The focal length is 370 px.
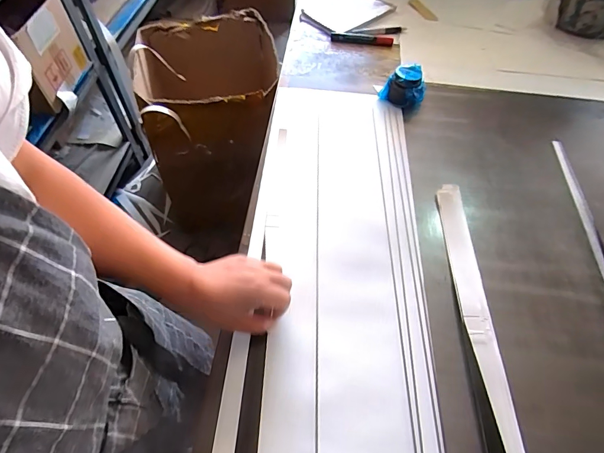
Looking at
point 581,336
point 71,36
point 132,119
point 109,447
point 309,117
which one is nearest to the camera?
point 109,447

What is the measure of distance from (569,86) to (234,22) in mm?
1095

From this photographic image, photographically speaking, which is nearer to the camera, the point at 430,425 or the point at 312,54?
the point at 430,425

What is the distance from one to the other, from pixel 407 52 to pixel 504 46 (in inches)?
8.62

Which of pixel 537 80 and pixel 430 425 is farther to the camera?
pixel 537 80

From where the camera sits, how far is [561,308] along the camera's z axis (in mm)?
482

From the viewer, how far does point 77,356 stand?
0.210m

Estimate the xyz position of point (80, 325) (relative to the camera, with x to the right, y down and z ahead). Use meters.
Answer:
(-0.126, 0.056, 0.211)

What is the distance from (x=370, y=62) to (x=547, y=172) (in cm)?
39.8

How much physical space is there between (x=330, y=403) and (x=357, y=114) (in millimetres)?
483

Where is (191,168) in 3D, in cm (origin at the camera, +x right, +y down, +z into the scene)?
(-35.3, -18.5, 119.3)

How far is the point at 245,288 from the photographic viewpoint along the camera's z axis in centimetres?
40.9

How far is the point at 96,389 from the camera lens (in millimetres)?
234

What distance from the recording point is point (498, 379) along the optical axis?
0.418 m

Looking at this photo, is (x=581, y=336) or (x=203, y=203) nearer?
(x=581, y=336)

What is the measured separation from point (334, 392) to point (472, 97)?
1.951 feet

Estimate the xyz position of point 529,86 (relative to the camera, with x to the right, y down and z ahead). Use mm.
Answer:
(446, -275, 729)

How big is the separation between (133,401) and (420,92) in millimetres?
641

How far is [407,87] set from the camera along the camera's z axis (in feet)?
2.186

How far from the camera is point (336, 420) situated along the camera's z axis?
1.333ft

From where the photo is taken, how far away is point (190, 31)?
4.520ft

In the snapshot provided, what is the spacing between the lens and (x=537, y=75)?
74.5cm

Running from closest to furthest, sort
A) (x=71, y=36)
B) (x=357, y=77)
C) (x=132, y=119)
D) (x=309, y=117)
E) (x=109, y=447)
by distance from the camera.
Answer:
(x=109, y=447)
(x=309, y=117)
(x=357, y=77)
(x=71, y=36)
(x=132, y=119)
